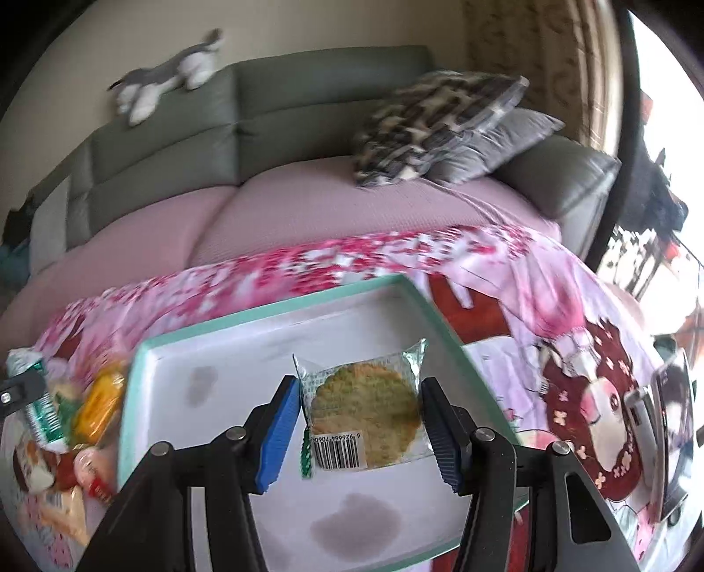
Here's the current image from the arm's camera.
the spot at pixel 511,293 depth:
27.9 cm
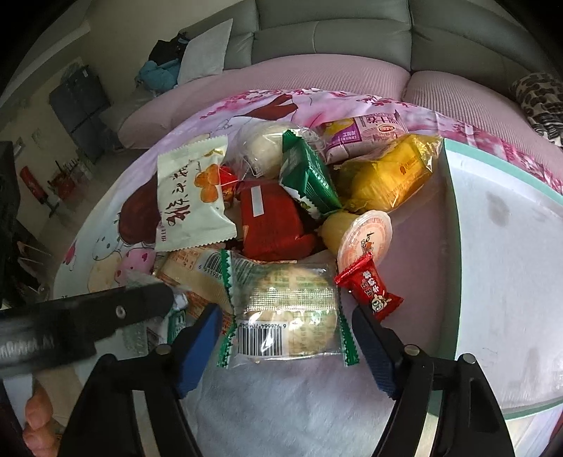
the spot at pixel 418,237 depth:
14.0 cm
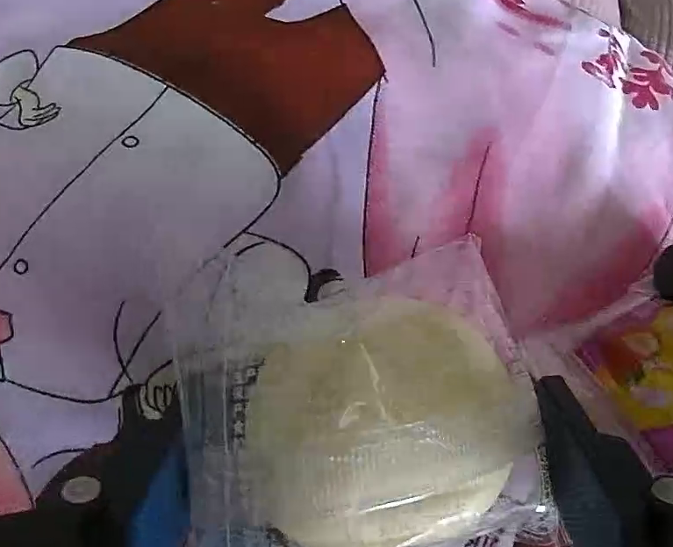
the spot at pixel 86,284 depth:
11.7 cm
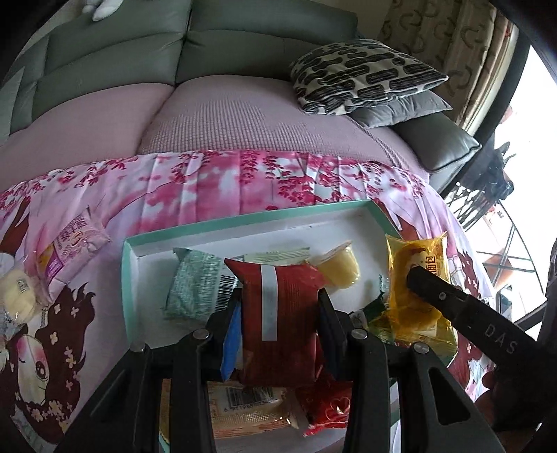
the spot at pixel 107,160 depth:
23.9 cm
